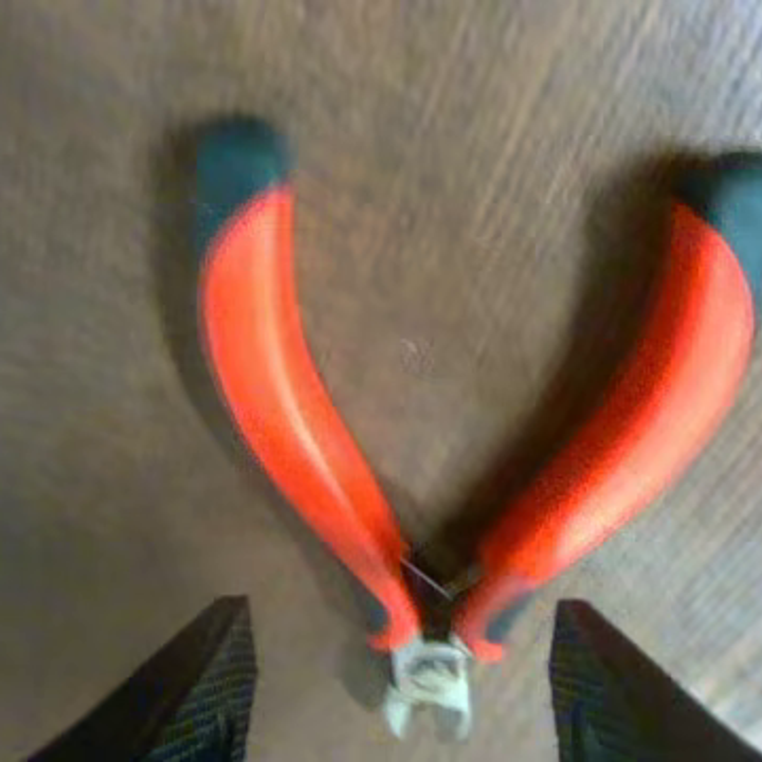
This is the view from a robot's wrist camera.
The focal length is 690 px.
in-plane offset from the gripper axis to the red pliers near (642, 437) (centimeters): right by 3.4, up by 2.6
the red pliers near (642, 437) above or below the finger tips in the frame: above
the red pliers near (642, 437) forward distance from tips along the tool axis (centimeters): 0.9
